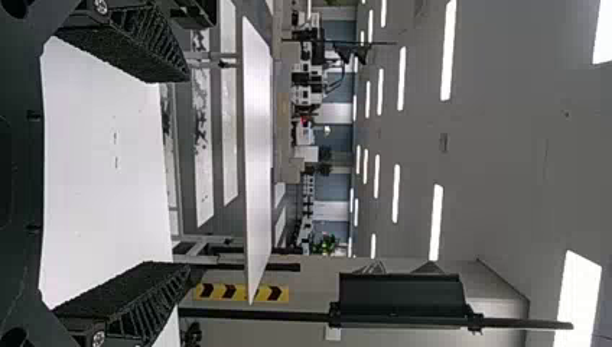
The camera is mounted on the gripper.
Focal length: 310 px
1. Is pixel (570, 122) more remote from the camera than pixel (481, 318)? Write 1 for yes and 0 for no.
1
2. What's the camera depth reading for pixel (116, 77)?
0.45 m
3. Tell me the distance from the camera to pixel (536, 138).
2.41 m
